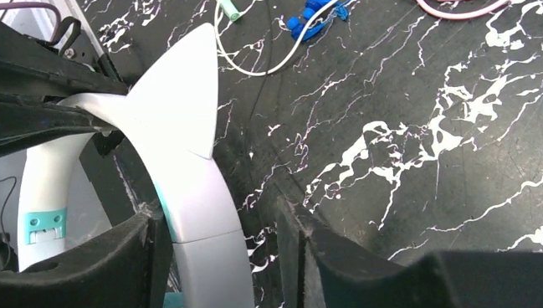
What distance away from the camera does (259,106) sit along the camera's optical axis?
0.371 meters

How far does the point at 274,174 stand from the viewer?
0.358 m

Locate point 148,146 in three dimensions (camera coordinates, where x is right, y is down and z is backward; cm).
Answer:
(-4.3, -0.3, -12.5)

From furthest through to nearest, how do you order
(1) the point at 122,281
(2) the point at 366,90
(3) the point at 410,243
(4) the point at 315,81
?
(4) the point at 315,81, (2) the point at 366,90, (3) the point at 410,243, (1) the point at 122,281

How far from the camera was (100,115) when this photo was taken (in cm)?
14.8

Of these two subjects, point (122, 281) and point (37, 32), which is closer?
point (122, 281)

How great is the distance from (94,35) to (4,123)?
0.448 m

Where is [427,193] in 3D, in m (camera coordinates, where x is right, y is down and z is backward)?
(0.123, 0.032, -0.296)

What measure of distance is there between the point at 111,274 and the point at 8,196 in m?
0.667

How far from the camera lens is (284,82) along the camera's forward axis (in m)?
0.360

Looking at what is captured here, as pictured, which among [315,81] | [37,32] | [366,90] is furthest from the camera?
[37,32]

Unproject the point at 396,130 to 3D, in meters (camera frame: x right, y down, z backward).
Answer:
(0.103, -0.020, -0.310)

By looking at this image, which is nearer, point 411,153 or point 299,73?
point 411,153

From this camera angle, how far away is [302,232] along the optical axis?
0.099m

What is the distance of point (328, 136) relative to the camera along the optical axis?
33.6cm

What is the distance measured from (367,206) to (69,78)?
0.821 ft

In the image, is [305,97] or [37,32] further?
[37,32]

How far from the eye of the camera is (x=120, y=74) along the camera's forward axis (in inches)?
18.69

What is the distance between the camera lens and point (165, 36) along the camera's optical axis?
17.26 inches

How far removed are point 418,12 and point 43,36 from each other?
0.562 m

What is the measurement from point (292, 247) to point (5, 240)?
65.3cm

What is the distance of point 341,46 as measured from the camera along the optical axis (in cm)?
33.6
